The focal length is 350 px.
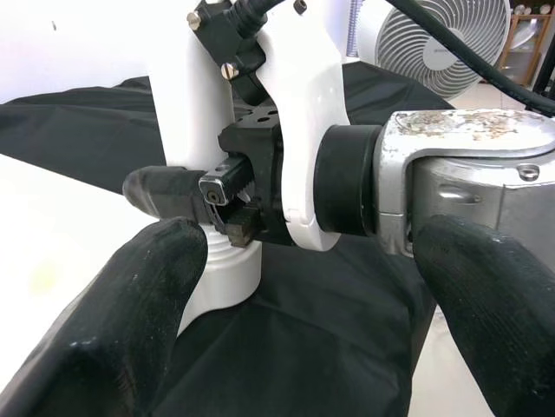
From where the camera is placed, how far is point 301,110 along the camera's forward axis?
12.0cm

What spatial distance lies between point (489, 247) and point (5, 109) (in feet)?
1.873

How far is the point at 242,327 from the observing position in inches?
7.90

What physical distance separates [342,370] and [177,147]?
0.137 meters

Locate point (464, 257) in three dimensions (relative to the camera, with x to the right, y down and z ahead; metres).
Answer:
(0.041, 0.011, 0.078)

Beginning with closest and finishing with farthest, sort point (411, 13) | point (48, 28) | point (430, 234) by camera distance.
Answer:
point (430, 234), point (411, 13), point (48, 28)

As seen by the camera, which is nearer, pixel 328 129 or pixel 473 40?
pixel 328 129

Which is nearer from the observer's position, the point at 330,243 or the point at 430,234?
the point at 430,234

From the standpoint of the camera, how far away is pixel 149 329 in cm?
6.6

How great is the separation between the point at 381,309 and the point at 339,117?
0.402 feet

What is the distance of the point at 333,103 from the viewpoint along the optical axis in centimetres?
13.6

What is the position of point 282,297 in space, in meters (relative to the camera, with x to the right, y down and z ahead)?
(0.001, 0.055, 0.216)

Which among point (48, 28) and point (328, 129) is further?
point (48, 28)

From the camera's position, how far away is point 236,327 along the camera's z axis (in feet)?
0.660

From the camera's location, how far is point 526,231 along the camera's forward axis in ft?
0.338

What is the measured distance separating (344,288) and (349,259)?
0.086 ft

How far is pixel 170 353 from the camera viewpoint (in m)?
0.078

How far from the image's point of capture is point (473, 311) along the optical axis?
74mm

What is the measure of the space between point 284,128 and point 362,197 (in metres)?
0.037

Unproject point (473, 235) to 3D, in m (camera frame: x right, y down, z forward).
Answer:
(0.044, 0.007, 0.080)

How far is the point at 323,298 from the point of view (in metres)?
0.214

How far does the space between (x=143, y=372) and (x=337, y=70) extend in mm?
117

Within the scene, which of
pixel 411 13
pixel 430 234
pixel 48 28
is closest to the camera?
pixel 430 234
